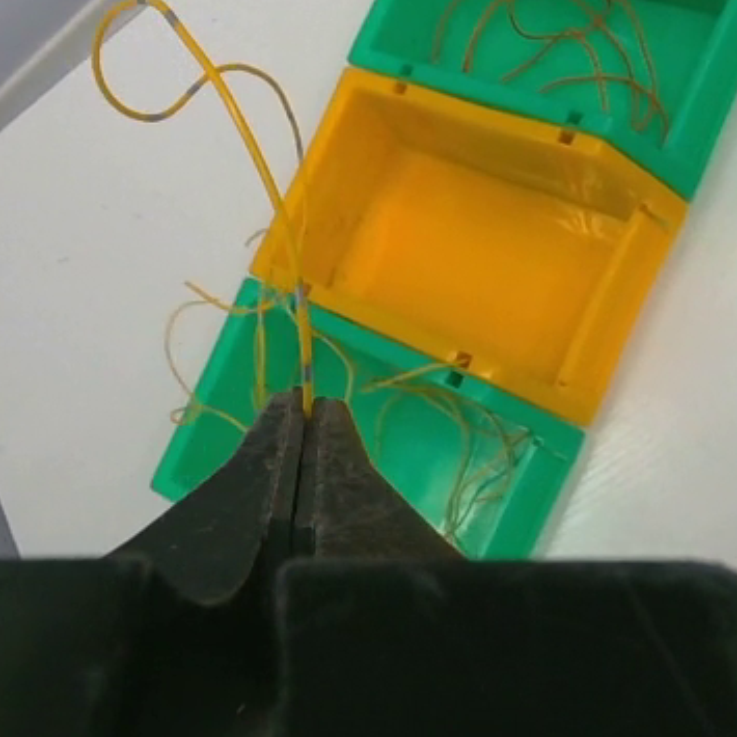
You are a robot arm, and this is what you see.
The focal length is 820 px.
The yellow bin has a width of 4.6 in.
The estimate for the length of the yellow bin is 7.1 in.
